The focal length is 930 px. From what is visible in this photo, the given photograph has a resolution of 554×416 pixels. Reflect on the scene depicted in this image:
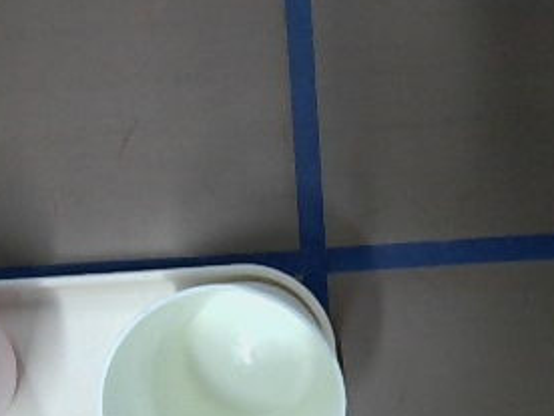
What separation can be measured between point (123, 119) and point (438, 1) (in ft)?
0.42

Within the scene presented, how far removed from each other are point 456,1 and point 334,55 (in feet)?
0.17

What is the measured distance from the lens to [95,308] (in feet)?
1.22

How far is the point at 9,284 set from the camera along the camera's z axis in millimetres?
372

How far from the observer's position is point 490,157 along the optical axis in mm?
356

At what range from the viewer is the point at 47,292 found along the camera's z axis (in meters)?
0.37

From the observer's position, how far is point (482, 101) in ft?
1.16

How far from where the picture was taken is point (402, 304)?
363 mm

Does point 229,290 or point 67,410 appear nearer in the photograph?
point 229,290

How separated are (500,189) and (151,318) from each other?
14.1cm

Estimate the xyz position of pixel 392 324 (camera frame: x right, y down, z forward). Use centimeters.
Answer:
(4.6, 4.6, 36.4)

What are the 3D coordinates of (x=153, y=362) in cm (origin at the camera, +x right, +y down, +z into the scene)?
(-4.5, 5.7, 34.5)

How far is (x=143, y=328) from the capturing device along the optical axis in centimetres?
32.5

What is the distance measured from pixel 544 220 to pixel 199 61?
146mm

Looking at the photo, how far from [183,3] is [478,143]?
0.405ft

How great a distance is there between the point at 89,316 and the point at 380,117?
5.45 inches

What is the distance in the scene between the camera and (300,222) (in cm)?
36.4

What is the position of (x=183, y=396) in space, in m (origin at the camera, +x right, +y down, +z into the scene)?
(-0.036, 0.073, 0.357)

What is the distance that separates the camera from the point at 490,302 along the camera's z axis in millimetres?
360
